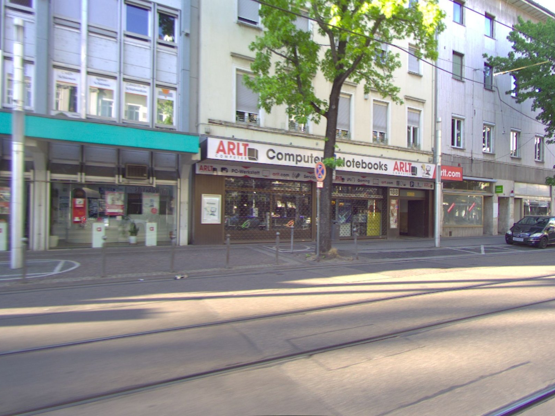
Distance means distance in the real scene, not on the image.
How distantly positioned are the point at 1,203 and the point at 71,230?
3055 millimetres

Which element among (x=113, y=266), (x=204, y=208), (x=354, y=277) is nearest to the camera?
(x=354, y=277)

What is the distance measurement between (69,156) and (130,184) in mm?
2209

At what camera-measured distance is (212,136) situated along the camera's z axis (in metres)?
14.3

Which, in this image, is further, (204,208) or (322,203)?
(204,208)

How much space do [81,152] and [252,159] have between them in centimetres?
610

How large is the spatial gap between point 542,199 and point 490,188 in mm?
7216

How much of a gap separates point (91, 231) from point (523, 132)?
25.6 metres

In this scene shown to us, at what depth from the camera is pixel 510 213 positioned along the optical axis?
23994 millimetres

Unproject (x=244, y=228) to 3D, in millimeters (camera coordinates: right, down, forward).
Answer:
(-1430, 866, 15078)

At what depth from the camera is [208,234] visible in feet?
46.3

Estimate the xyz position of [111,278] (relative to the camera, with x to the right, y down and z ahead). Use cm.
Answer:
(-400, 164, 845)

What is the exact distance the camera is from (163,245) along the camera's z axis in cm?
1569

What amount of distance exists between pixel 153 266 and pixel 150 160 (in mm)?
5104

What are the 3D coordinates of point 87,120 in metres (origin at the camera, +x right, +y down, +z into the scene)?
(-6.87, -3.04, 12.75)

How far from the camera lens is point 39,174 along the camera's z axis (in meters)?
11.7

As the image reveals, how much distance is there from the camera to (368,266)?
1032 centimetres

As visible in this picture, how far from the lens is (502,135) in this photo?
23.7 m

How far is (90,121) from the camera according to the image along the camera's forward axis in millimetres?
12787

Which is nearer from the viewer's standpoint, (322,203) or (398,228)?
(322,203)

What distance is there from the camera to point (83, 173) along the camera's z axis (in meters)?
12.6

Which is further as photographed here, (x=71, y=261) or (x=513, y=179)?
(x=513, y=179)

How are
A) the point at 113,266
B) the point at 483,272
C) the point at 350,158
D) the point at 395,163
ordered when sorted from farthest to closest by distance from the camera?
the point at 395,163
the point at 350,158
the point at 113,266
the point at 483,272
